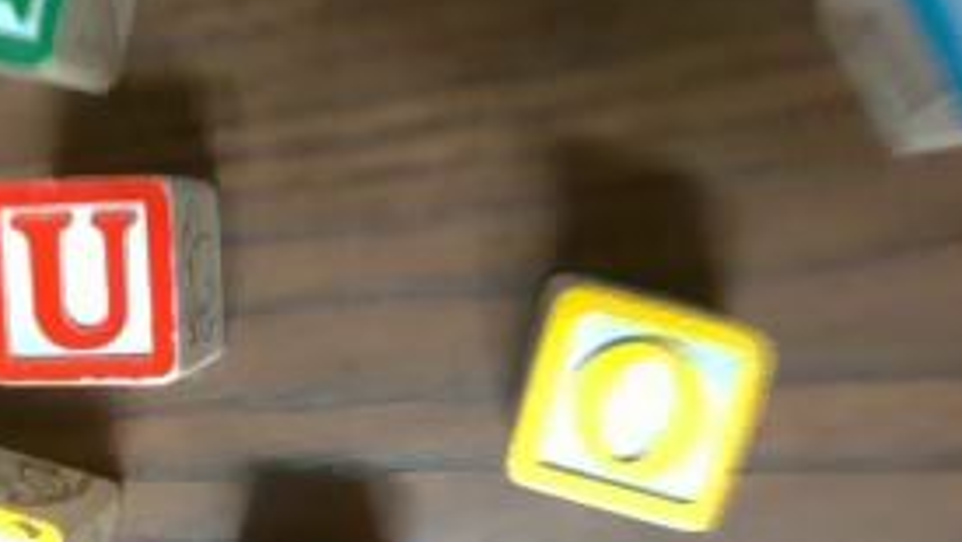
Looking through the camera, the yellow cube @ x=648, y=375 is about 15.7 cm away.
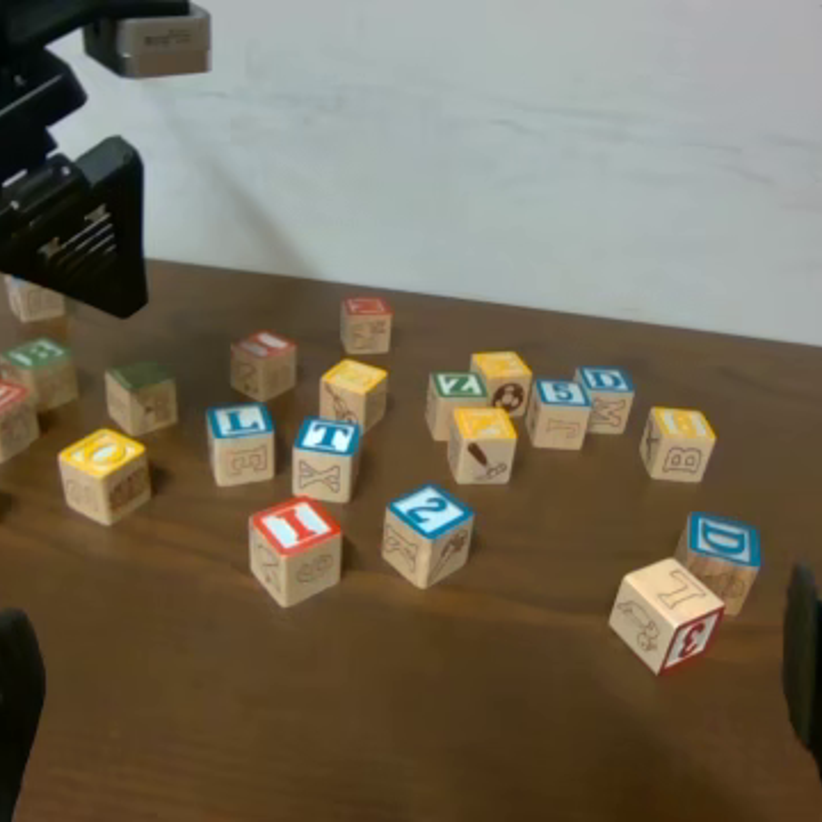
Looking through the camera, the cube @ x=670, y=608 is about 29.8 cm away.
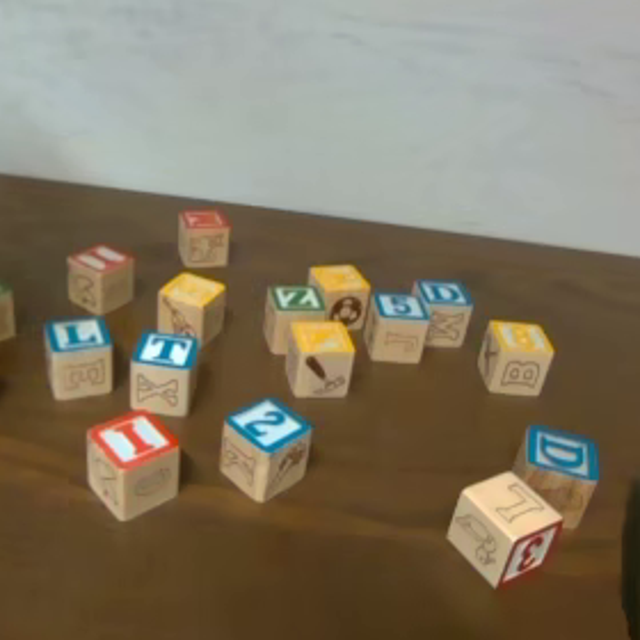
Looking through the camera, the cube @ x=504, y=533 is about 29.4 cm away.
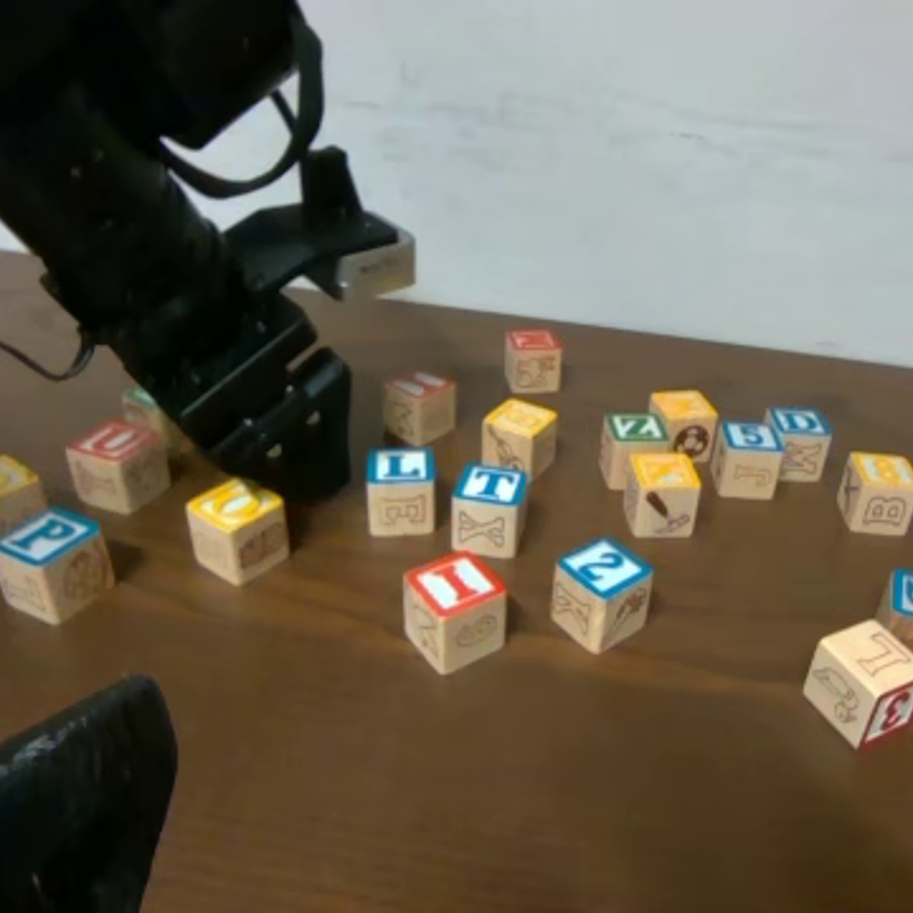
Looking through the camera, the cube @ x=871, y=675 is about 29.8 cm away.
